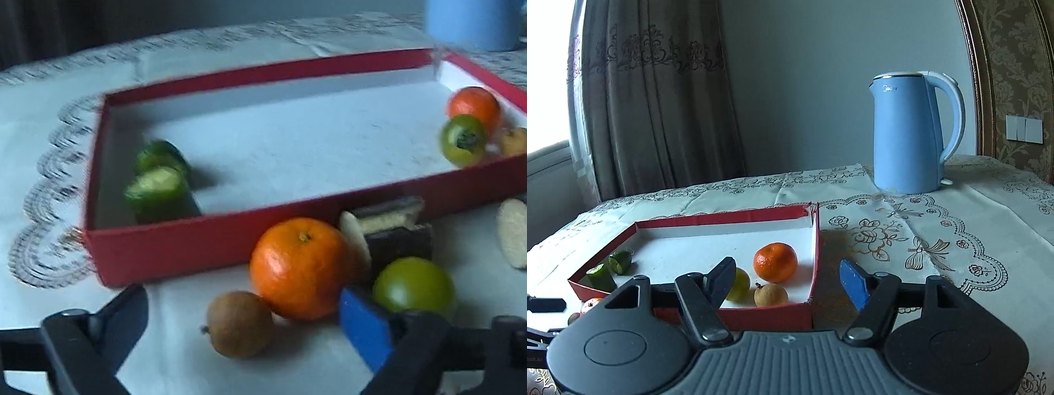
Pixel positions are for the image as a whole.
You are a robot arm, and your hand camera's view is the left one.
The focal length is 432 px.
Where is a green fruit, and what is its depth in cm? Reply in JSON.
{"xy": [464, 140], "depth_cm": 24.3}
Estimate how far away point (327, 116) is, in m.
0.328
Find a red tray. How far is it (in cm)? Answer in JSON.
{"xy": [212, 240], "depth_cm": 18.6}
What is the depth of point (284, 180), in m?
0.259
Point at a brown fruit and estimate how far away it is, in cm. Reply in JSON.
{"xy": [240, 324], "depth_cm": 14.9}
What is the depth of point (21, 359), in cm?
8.5
